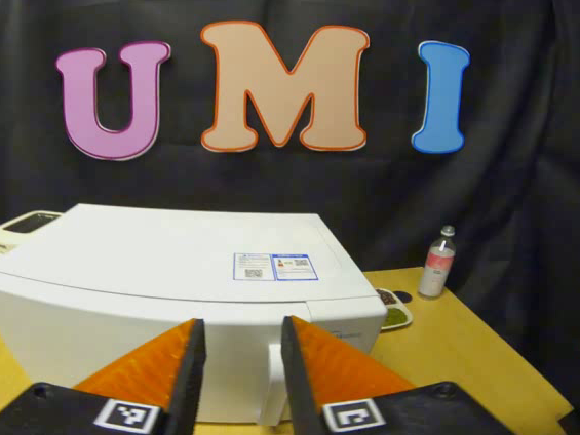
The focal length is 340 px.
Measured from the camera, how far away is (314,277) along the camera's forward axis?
31.0 cm

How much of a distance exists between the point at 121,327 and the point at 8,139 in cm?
77.5

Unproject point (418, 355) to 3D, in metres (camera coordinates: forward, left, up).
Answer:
(0.491, -0.226, -0.274)

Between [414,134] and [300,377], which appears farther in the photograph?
[414,134]

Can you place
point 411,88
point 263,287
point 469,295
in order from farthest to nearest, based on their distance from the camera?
point 469,295, point 411,88, point 263,287

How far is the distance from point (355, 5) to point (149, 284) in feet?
2.363

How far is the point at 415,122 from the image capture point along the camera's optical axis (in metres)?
0.669

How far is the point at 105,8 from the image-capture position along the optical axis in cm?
53.2

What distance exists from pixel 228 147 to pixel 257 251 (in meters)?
0.369

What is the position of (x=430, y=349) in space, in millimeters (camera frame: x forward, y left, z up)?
(504, -255, -270)

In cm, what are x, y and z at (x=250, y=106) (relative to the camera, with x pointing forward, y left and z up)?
(62.5, 7.6, 25.5)

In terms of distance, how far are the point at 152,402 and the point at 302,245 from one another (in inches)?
11.84

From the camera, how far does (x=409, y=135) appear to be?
0.681 meters

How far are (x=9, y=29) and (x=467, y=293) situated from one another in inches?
62.01

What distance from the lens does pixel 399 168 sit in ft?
2.314

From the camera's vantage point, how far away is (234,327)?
24.0 cm

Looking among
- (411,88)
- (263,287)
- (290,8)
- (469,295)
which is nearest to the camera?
(263,287)

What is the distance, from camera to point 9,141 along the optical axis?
23.69 inches

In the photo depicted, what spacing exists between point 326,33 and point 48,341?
733 mm

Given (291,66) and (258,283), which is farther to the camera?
(291,66)

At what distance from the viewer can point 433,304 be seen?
641 millimetres

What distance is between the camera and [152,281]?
0.272 metres

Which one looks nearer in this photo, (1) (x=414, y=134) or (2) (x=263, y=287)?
(2) (x=263, y=287)
